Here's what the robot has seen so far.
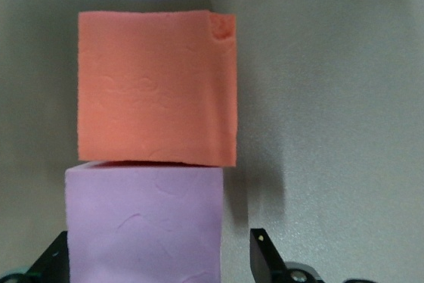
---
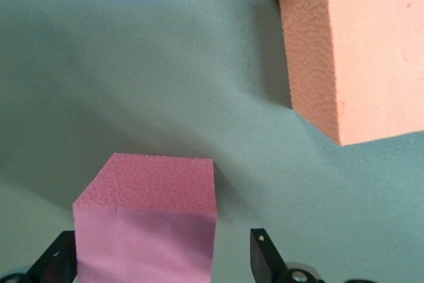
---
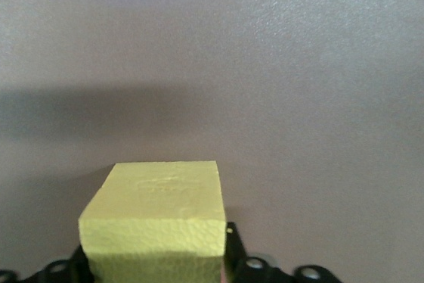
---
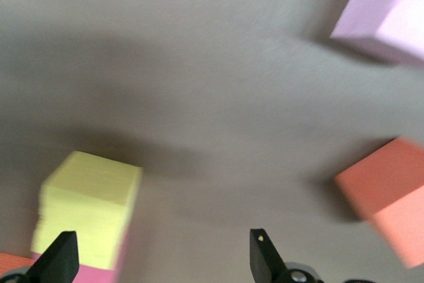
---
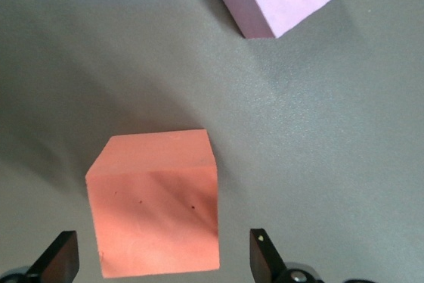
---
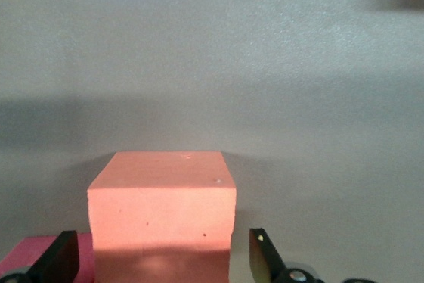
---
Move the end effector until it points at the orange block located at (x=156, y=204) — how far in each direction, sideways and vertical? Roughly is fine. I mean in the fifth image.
In the plane perpendicular to the gripper's axis, the tool must move to align with the orange block located at (x=156, y=204) by 0 inches to the left and 1 inch up.
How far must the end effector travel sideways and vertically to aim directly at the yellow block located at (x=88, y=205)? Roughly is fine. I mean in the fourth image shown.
For a straight-on approach to the yellow block located at (x=88, y=205), shift the end effector 2 inches to the left and 0 inches up.
